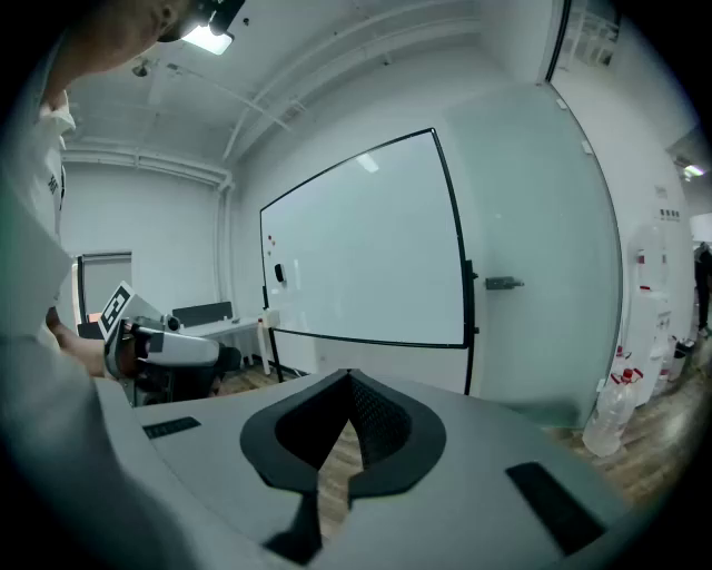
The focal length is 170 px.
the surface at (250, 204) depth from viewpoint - 6.7ft.
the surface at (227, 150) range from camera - 5.0ft.
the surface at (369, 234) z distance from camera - 2.4ft.
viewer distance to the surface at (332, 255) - 2.8ft.
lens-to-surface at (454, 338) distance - 1.9ft.
